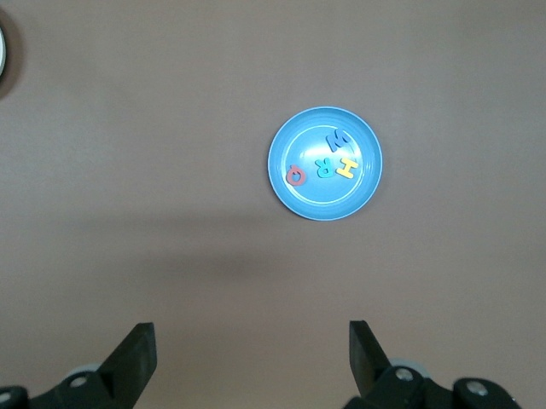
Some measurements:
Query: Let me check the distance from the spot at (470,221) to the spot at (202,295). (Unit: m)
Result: It comes to 0.511 m.
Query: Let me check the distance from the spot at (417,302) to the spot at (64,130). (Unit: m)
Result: It comes to 0.725 m.
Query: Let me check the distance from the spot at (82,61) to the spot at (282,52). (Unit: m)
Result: It comes to 0.360 m.
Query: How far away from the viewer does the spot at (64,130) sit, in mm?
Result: The spot at (64,130) sits about 600 mm away.
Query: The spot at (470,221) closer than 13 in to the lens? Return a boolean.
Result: false
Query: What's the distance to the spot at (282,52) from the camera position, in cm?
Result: It's 57.3 cm away.
